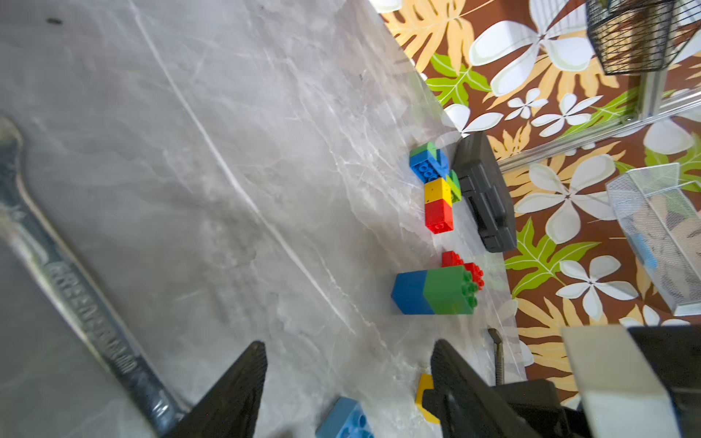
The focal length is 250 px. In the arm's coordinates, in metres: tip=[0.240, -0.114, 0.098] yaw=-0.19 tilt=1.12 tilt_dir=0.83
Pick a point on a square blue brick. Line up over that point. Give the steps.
Square blue brick: at (427, 168)
Going straight down, the gripper lands at: (241, 347)
Offset right in the picture ≈ 0.249 m
Offset up in the picture ≈ 0.229 m
Picture right, in the arm's axes = (cos(yaw), sin(yaw)) = (cos(-0.19), sin(-0.19)) = (0.982, -0.189)
Picture up, in the arm's axes = (-sin(yaw), cos(yaw)) = (0.189, 0.982)
Move = offset right × picture right + offset up × picture up = 0.249 × (0.982, -0.189) + 0.229 × (0.189, 0.982) = (0.288, 0.178) m
Target = tip + move = (0.240, -0.114) + (0.288, 0.178) = (0.528, 0.064) m
Distance to move = √(0.288² + 0.178²) = 0.339 m
Lined up already (within 0.02 m)? 0.339 ≥ 0.02, so no
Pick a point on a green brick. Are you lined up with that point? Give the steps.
Green brick: at (449, 288)
Going straight down, the gripper lands at: (241, 347)
Offset right in the picture ≈ 0.165 m
Offset up in the picture ≈ 0.043 m
Picture right, in the arm's axes = (cos(yaw), sin(yaw)) = (cos(-0.19), sin(-0.19)) = (0.982, -0.189)
Picture up, in the arm's axes = (-sin(yaw), cos(yaw)) = (0.189, 0.982)
Move = offset right × picture right + offset up × picture up = 0.165 × (0.982, -0.189) + 0.043 × (0.189, 0.982) = (0.170, 0.011) m
Target = tip + move = (0.240, -0.114) + (0.170, 0.011) = (0.410, -0.103) m
Distance to move = √(0.170² + 0.011²) = 0.170 m
Lined up (within 0.02 m)? 0.170 ≥ 0.02, so no
